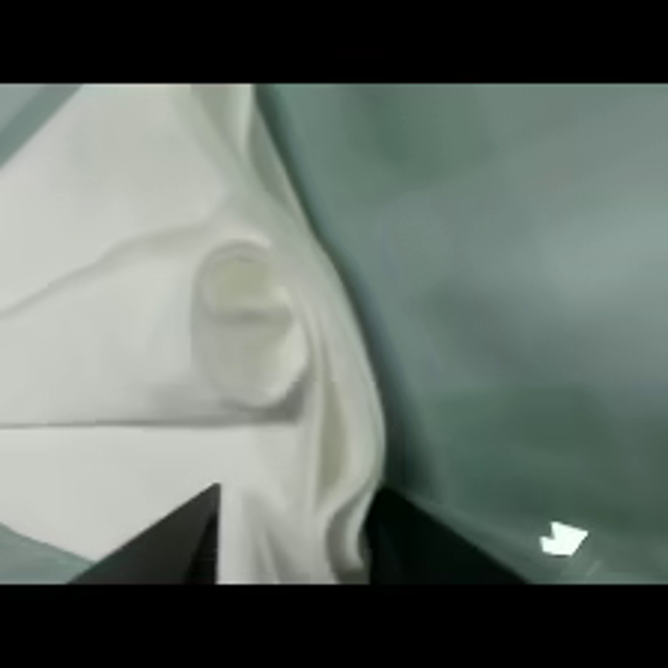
What's the distance to the spot at (x=472, y=547) from the camera position (inches)? -> 5.9
Is the spot at (x=198, y=550) more remote from the camera than the spot at (x=114, y=541)? Write 1 for yes and 0 for no. -> 0
what is distance of the spot at (x=410, y=523) to the camera
(Unit: inches) -> 6.4
